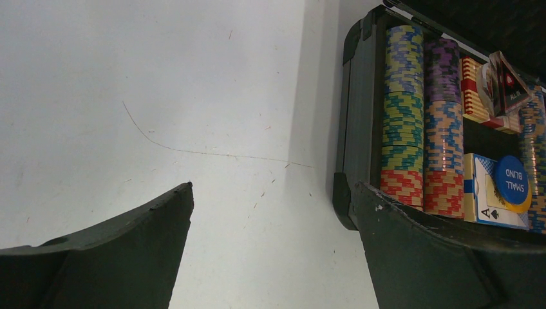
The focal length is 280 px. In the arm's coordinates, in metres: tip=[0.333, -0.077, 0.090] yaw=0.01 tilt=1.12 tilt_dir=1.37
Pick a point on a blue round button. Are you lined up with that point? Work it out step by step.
Blue round button: at (510, 175)
Going straight down, the gripper lands at: (231, 197)
Error right in the picture: about 0.264 m
Error up in the picture: about 0.023 m
Picture right, in the arm's axes = (cos(yaw), sin(yaw)) = (cos(0.01), sin(0.01)) = (1.000, 0.010)
Picture up, in the arm's axes = (-sin(yaw), cos(yaw)) = (-0.010, 1.000)
Move = error right * picture right + error up * picture up = 0.264 * (1.000, 0.010) + 0.023 * (-0.010, 1.000) = (0.264, 0.026) m
Target = tip + move = (0.333, -0.077) + (0.264, 0.026) = (0.597, -0.051) m
Length of the move = sqrt(0.264^2 + 0.026^2) = 0.265 m
Lined up (within 0.02 m)? 0.265 >= 0.02, so no
